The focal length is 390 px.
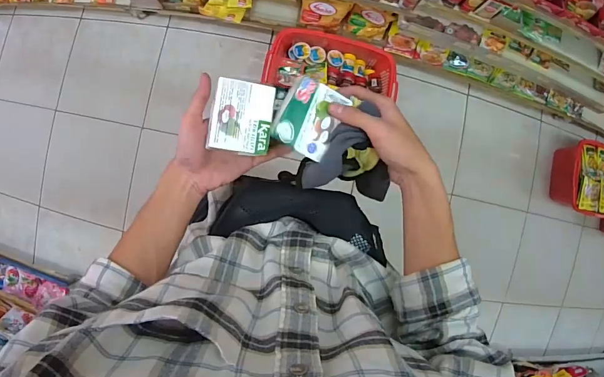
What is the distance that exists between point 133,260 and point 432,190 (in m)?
0.329

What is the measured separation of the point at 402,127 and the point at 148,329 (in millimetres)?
308

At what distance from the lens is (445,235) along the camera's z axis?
403mm

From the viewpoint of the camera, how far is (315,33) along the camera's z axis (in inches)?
42.62

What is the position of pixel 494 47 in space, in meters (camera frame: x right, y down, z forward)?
(0.557, -0.388, 0.944)

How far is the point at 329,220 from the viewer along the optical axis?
0.464 meters

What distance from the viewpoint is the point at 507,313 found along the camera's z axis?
132.2cm

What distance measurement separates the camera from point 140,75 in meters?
1.203

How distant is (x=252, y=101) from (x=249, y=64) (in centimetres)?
91.7

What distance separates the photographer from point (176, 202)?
16.29 inches

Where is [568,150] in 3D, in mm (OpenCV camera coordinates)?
(1087, -135, 1283)

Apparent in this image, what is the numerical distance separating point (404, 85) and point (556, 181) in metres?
0.735

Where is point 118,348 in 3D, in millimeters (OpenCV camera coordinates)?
(-126, 116, 233)

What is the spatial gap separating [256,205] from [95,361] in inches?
11.02

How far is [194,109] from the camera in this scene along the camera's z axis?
1.342ft

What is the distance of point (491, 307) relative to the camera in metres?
1.337

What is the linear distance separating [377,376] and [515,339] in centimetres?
147.2

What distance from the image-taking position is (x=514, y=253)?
1306 mm
